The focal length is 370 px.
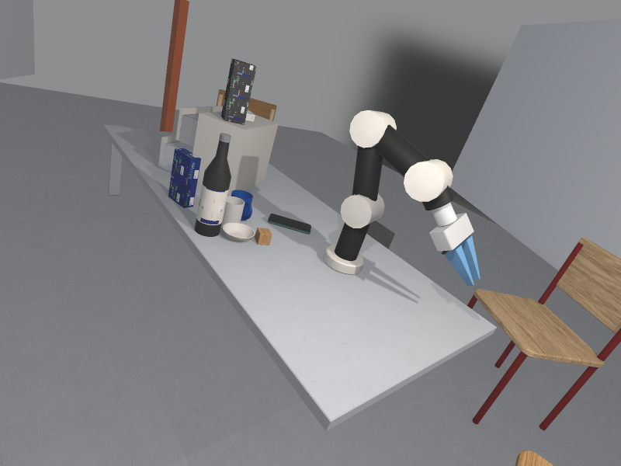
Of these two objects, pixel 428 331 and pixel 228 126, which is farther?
pixel 228 126

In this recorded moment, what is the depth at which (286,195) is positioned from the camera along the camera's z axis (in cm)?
159.8

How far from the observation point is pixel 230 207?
1141mm

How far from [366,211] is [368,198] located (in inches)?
1.61

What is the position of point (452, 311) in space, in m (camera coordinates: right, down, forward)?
(0.433, 0.241, 1.117)

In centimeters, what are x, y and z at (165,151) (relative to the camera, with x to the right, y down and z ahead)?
(-55.9, -31.6, 141.3)

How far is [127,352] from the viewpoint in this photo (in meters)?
1.456

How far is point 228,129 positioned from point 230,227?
0.381 metres

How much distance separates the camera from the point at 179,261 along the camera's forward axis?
210.0 cm

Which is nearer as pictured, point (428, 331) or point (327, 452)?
point (428, 331)

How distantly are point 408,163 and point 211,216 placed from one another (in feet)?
1.862

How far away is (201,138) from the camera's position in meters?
1.338

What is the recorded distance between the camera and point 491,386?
1923 millimetres

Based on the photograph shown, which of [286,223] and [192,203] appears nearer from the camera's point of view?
[192,203]

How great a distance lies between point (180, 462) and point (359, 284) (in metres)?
0.800

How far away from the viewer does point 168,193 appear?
1.244 m

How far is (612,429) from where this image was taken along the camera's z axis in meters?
1.896
